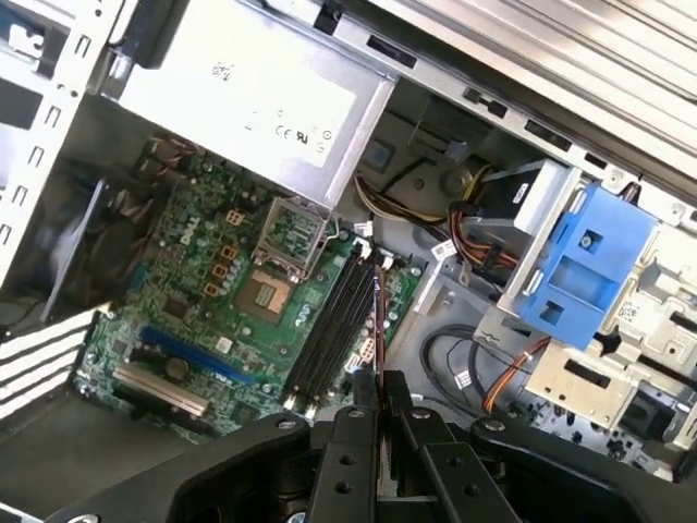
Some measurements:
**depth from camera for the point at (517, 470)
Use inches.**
approx. 3.9 inches

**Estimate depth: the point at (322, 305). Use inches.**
approx. 15.3 inches

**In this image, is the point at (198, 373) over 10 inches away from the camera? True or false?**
true

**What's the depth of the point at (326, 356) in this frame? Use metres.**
approx. 0.388 metres

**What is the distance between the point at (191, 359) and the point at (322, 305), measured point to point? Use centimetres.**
approx. 12.9 centimetres

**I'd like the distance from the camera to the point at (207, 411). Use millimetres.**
approx. 399 millimetres

